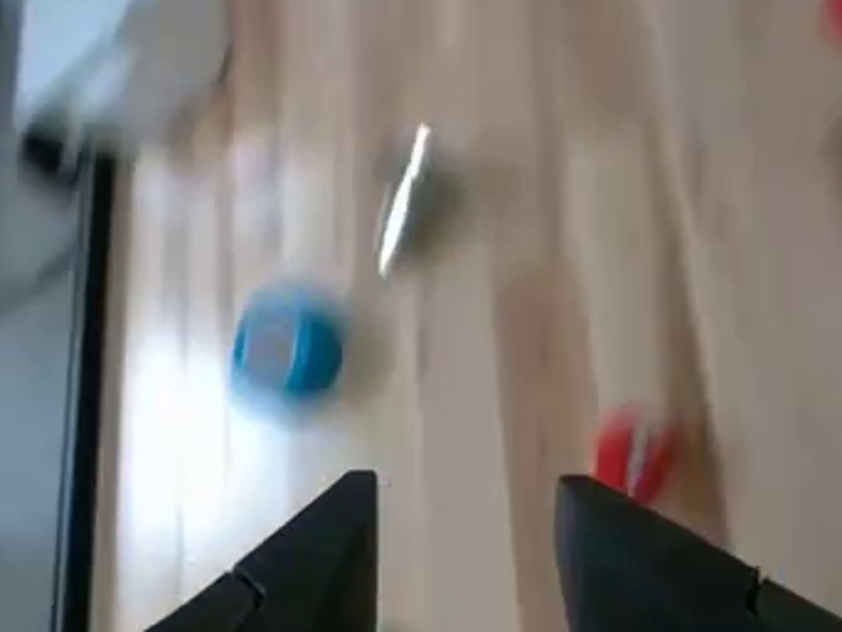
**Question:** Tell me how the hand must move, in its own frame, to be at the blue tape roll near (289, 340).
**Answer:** 6.6 centimeters left, 6.3 centimeters down, 29.5 centimeters forward

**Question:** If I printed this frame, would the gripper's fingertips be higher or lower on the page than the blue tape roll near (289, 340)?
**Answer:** Lower

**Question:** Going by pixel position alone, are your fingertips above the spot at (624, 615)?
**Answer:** Yep

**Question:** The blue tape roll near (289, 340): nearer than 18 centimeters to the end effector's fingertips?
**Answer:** Nope

